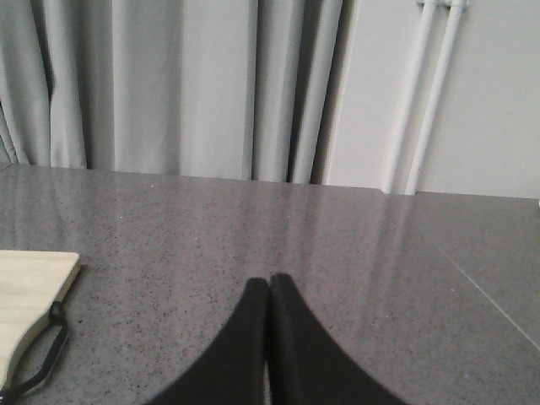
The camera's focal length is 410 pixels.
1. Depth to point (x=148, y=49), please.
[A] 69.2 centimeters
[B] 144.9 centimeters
A
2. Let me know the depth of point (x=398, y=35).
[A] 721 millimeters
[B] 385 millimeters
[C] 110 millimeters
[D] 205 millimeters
A
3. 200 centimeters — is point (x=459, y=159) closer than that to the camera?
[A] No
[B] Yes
B
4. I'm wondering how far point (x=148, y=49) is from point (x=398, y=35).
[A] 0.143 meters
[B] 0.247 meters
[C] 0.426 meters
C
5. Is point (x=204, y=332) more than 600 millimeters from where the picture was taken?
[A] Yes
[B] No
B
